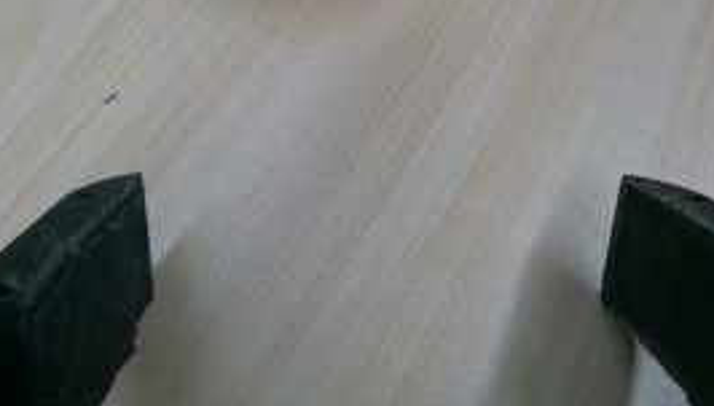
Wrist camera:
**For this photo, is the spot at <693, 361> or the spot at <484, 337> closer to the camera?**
The spot at <693, 361> is closest.

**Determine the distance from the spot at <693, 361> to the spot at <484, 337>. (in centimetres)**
Around 3.5 cm, point to point.

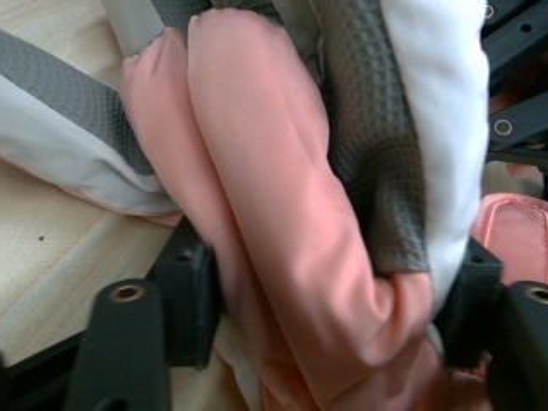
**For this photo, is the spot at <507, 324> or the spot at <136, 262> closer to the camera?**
The spot at <507, 324> is closest.

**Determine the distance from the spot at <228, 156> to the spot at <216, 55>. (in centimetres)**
Around 1.7 cm, point to point.

